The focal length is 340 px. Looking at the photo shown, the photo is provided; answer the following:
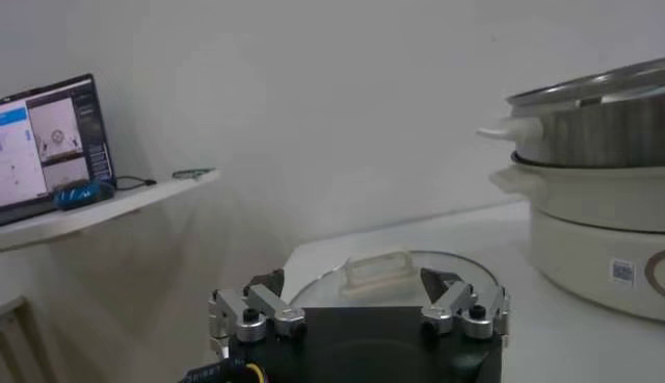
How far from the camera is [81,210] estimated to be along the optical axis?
1.351ft

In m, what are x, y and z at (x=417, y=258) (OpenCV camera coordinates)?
(0.132, 0.103, 0.554)

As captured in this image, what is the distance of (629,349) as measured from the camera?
28.3 centimetres

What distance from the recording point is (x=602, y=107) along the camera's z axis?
11.02 inches

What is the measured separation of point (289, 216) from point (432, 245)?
33.7 centimetres

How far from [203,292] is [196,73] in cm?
52.9

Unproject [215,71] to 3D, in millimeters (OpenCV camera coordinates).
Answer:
(-261, -267, 738)

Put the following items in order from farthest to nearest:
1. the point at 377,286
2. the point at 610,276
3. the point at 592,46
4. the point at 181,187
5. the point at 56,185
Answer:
the point at 56,185 > the point at 592,46 > the point at 181,187 > the point at 377,286 > the point at 610,276

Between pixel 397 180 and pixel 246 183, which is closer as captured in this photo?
pixel 397 180

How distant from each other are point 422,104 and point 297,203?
0.34m

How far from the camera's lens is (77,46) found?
773mm

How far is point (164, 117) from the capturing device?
77.9cm

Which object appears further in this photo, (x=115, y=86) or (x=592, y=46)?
(x=115, y=86)

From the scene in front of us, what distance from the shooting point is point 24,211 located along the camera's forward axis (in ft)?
2.35

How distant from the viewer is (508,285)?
0.42m

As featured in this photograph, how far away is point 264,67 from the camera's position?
721 millimetres

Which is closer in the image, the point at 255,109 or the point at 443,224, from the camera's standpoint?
the point at 443,224

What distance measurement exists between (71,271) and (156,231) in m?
0.30

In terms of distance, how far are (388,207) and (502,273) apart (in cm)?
32.7

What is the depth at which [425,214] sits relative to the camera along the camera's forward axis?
0.74 meters

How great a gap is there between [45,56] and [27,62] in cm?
5.3

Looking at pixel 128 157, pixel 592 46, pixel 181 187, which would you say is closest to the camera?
pixel 181 187

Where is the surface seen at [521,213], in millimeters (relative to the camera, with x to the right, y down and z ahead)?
(346, 36, 634)
